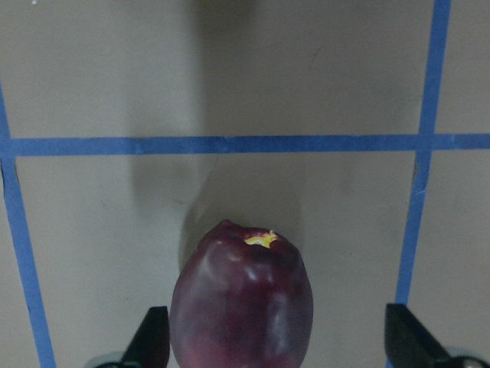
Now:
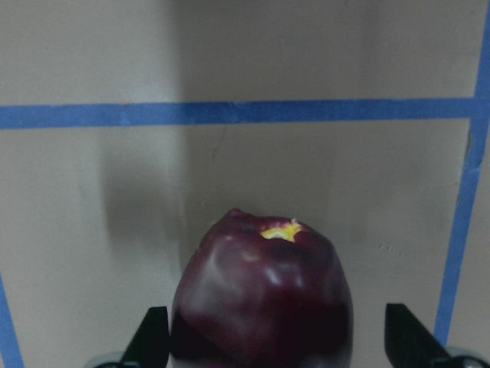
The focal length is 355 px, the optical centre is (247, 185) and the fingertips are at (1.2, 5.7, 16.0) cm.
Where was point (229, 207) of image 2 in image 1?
[220, 218]
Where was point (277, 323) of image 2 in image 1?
[253, 310]
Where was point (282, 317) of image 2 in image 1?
[257, 305]
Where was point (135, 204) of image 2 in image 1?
[145, 214]
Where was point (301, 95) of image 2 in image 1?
[278, 132]
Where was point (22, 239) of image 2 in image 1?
[55, 241]
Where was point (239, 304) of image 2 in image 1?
[224, 295]
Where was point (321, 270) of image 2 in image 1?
[288, 271]
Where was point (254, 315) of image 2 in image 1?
[235, 303]
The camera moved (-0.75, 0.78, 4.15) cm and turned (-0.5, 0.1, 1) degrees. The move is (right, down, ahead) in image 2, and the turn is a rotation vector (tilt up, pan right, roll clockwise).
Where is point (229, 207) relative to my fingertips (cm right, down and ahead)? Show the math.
Match in image 1: (220, 218)
Lens distortion: small
With the camera's turn undone = (220, 218) rotated by (0.5, -0.1, -1) degrees = (220, 215)
Disparity in x = 220 - 229 = -9 px, too small to triangulate
Estimated depth: about 17.1 cm
Right of the camera = (x - centre x) * depth / focal length = (229 - 247) * 17.1 / 355 = -0.9 cm
Down from the camera = (y - centre y) * depth / focal length = (207 - 185) * 17.1 / 355 = 1.1 cm
From the fingertips = (right, down, depth) - fingertips = (-0.9, 1.1, 17.1) - (1.2, 5.7, 16.0) = (-2.1, -4.6, 1.1) cm
Between the fingers? no
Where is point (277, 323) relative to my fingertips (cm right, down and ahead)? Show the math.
Match in image 1: (253, 310)
Lens distortion: small
With the camera's turn undone = (253, 310) rotated by (0.5, -0.1, -1) degrees = (255, 306)
Disparity in x = 255 - 277 = -22 px
Pixels from centre = 255 - 247 = 8 px
Depth = (focal length * move right - pixels from centre * move ahead) / disparity = (355 * (-0.75) - 8 * 4.15) / (-22) = (-266.25 - 33.2) / (-22) = -299.45 / (-22) = 13.6 cm
Right of the camera = (x - centre x) * depth / focal length = (277 - 247) * 13.6 / 355 = 1.1 cm
Down from the camera = (y - centre y) * depth / focal length = (323 - 185) * 13.6 / 355 = 5.3 cm
From the fingertips = (right, down, depth) - fingertips = (1.1, 5.3, 13.6) - (1.2, 5.7, 16.0) = (-0.1, -0.4, -2.4) cm
Between the fingers? yes
